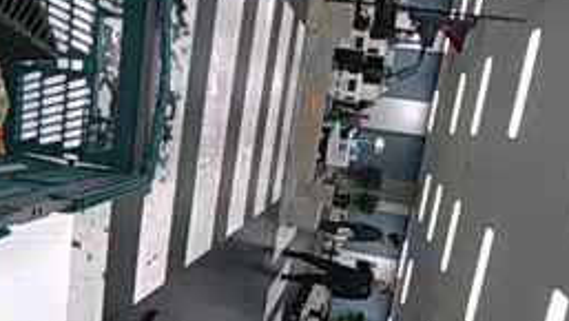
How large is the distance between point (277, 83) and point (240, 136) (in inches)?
49.92

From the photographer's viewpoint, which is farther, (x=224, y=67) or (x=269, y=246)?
(x=269, y=246)

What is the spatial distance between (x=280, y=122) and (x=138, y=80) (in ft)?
17.06

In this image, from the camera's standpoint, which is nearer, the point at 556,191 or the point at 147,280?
the point at 147,280

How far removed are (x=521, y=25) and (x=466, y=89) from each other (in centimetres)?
316.8

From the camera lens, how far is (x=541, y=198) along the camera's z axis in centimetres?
476.0

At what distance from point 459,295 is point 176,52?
238.69 inches

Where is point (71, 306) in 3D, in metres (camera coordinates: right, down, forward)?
(-0.901, 0.619, 1.914)

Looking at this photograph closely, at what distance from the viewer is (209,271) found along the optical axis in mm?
3815

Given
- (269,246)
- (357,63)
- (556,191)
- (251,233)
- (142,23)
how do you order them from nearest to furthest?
(142,23), (556,191), (251,233), (269,246), (357,63)

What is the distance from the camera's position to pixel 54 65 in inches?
16.97

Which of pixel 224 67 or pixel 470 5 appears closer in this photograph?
pixel 224 67

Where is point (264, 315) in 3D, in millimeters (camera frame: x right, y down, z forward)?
(-300, 2279, 6917)

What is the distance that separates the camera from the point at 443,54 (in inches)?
534.56

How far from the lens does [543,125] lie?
5.17 m

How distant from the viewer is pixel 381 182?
14145 millimetres

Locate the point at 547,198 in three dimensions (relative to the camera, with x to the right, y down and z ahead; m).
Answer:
(2.377, 0.353, 4.597)

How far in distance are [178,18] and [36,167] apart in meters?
2.27

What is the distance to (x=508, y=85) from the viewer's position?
270.37 inches

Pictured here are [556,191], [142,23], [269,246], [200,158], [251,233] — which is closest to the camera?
[142,23]

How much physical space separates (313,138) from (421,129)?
6.96 metres

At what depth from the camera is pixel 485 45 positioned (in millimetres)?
8948

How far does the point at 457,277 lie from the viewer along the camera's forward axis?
24.450 feet
